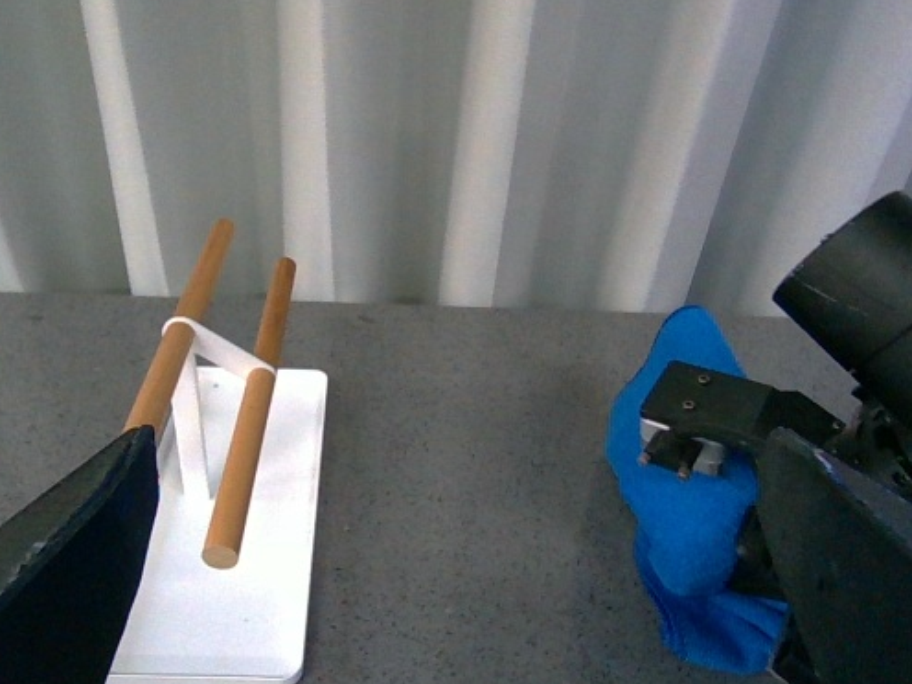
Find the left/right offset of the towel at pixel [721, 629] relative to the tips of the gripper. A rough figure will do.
right: 13 cm
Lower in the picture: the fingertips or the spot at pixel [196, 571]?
the spot at pixel [196, 571]
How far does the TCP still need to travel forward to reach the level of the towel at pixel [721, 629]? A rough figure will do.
12 cm
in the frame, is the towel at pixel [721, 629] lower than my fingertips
yes
